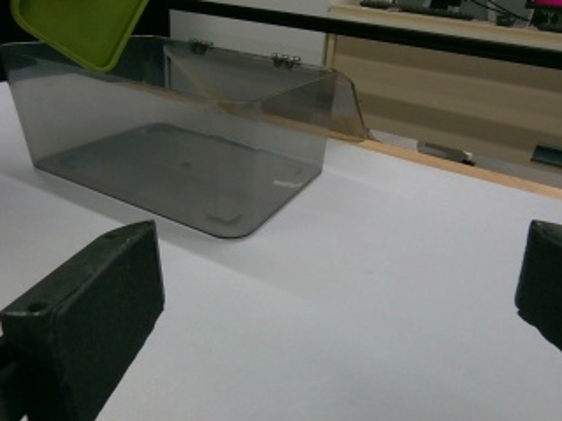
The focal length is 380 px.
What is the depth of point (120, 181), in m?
0.288
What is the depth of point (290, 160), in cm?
30.0
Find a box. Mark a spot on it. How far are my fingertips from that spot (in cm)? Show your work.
Where the fingertips would meet: pixel (334, 239), depth ≈ 11.2 cm
Box: pixel (190, 132), depth ≈ 23.8 cm
Forward = object depth - fingertip depth = 23.8 - 11.2 = 12.6 cm
Right of the fingertips ≈ -8.0 cm
Down from the fingertips ≈ -5.8 cm
Distance = √(forward² + right² + down²) = √(12.6² + (-8.0)² + (-5.8)²) = 16.0 cm
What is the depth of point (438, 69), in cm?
132.1
